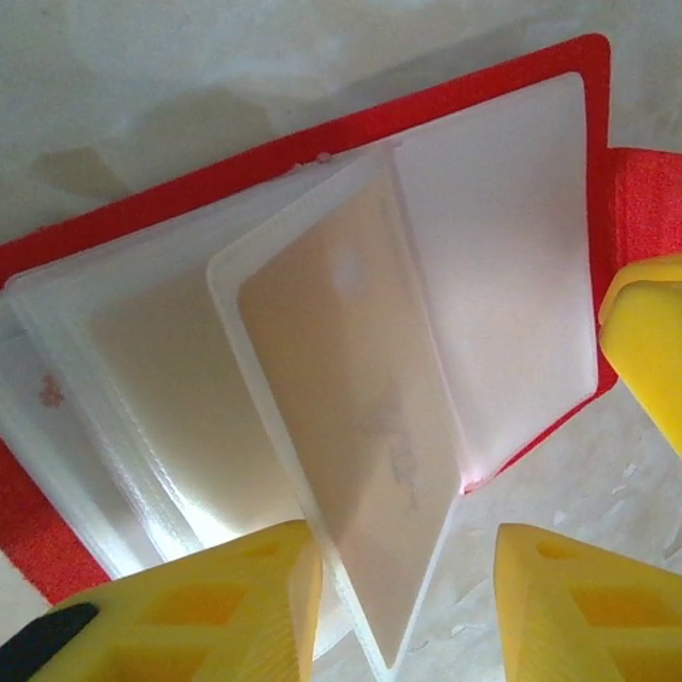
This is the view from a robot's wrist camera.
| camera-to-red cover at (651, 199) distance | 14.9 cm |
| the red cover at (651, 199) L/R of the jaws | right |
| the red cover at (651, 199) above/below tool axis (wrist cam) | up: 4.2 cm |
